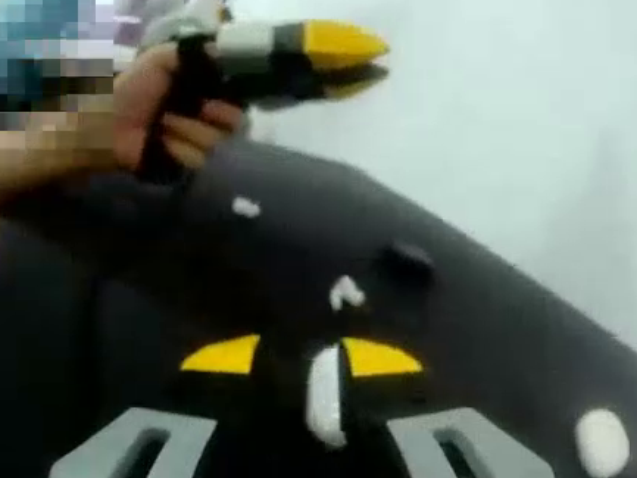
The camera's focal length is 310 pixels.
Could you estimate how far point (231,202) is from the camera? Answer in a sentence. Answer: The camera is separated from point (231,202) by 13.0 inches.
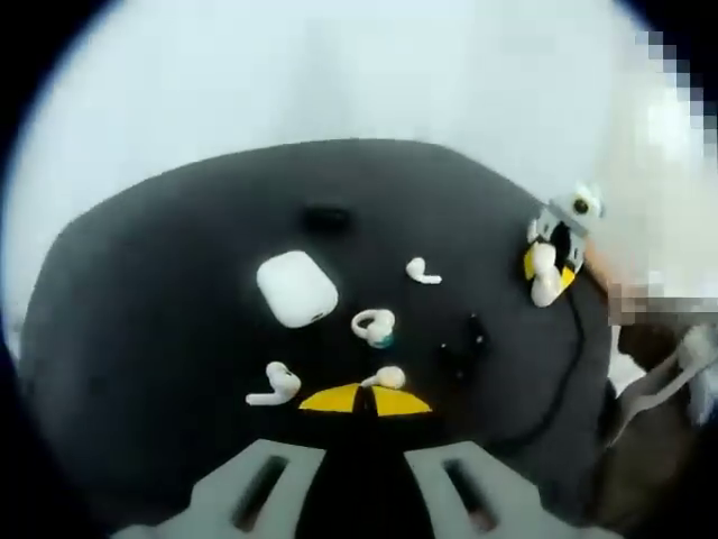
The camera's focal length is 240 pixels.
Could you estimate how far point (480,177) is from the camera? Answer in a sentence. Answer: The camera is separated from point (480,177) by 20.2 inches.
